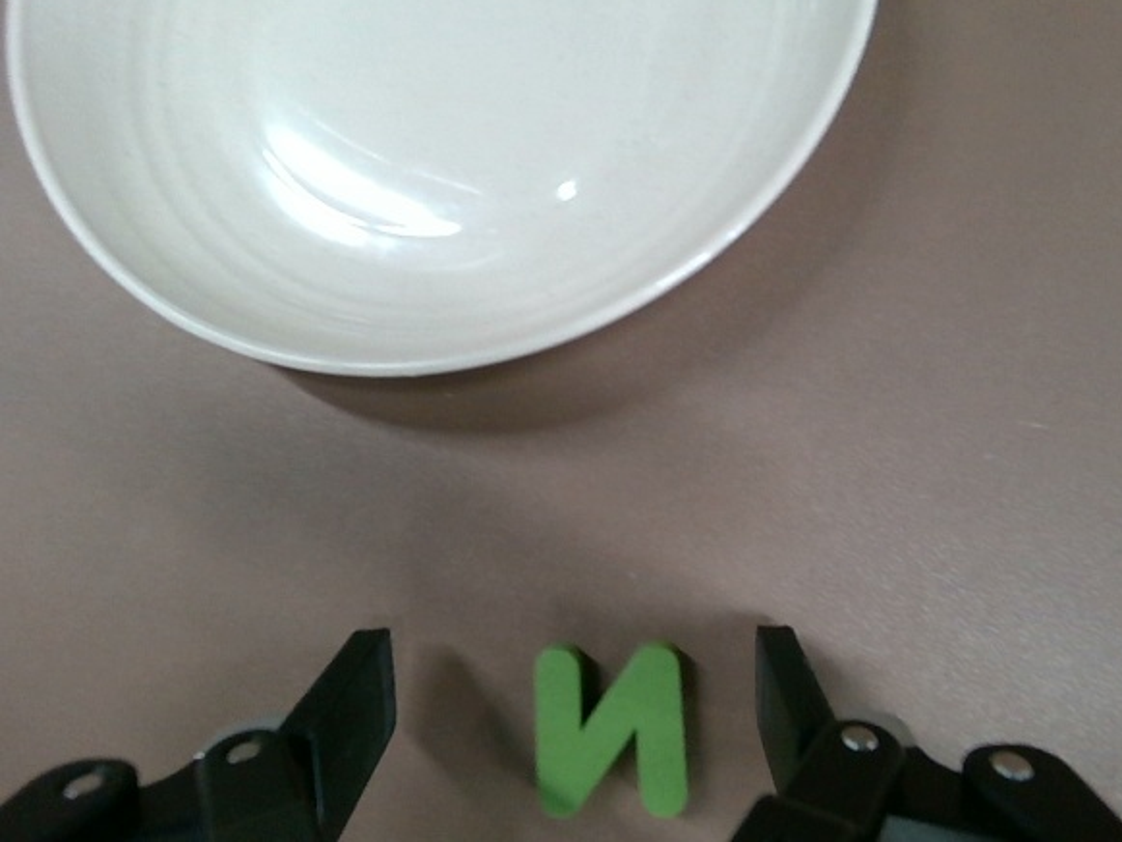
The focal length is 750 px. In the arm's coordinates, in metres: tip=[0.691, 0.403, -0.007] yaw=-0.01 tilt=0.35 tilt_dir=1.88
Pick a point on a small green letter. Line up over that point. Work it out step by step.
Small green letter: at (582, 734)
Going straight down, the gripper lands at: (573, 653)
Gap right in the image: about 0.004 m
Gap up in the image: about -0.014 m
Image right, in the arm's axes = (cos(yaw), sin(yaw)) = (cos(-0.01), sin(-0.01)) = (1.000, -0.010)
Image up, in the arm's axes = (-sin(yaw), cos(yaw)) = (0.010, 1.000)
Move = gap right * image right + gap up * image up = 0.004 * (1.000, -0.010) + (-0.014) * (0.010, 1.000) = (0.004, -0.014) m
New position = tip + move = (0.691, 0.403) + (0.004, -0.014) = (0.695, 0.389) m
Distance to move = sqrt(0.004^2 + (-0.014)^2) = 0.015 m
Lined up already (within 0.02 m)? 0.015 < 0.02, so yes
